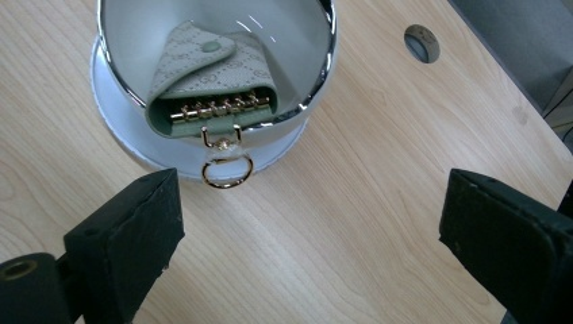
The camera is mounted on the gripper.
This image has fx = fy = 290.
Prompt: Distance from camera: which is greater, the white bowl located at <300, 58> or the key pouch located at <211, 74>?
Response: white bowl

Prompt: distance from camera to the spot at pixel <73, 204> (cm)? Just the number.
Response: 19.4

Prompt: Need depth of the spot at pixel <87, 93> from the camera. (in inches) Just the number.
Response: 8.3

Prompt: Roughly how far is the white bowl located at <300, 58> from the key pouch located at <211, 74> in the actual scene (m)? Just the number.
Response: 0.062

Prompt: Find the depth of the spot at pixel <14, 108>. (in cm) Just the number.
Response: 19.5

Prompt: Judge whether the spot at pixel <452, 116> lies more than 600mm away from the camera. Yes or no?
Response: No

